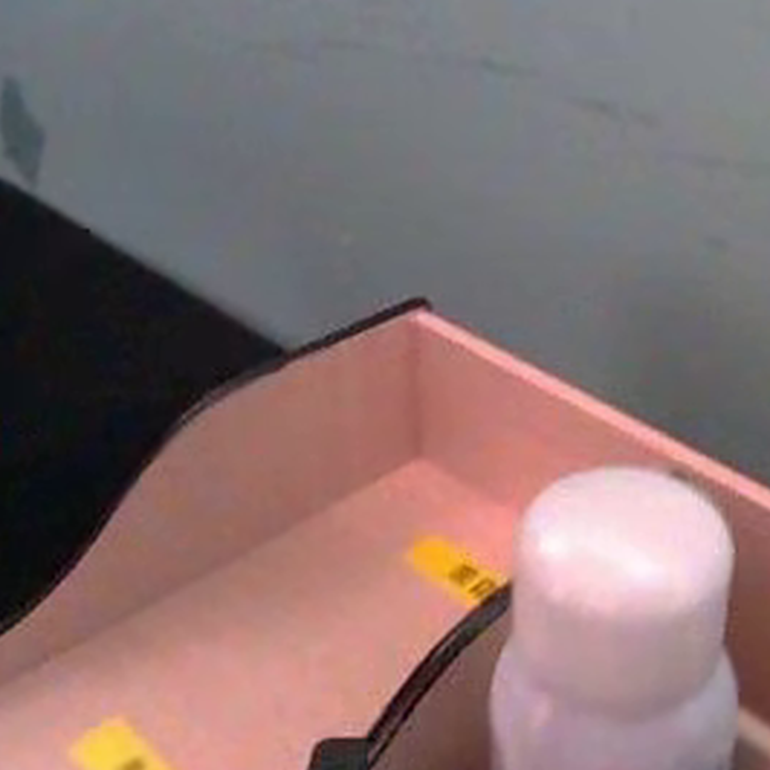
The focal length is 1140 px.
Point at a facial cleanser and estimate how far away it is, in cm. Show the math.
Pixel: (615, 722)
Endpoints: (490, 732), (736, 732)
Size in pixels = 736 − 490 = 246 px
Actual size ≈ 4.3 cm
Depth = focal length × actual size / size in pixels = 1140 × 4.3 / 246 = 19.9 cm
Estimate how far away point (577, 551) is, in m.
0.176
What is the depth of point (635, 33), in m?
0.362
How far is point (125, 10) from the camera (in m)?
0.578
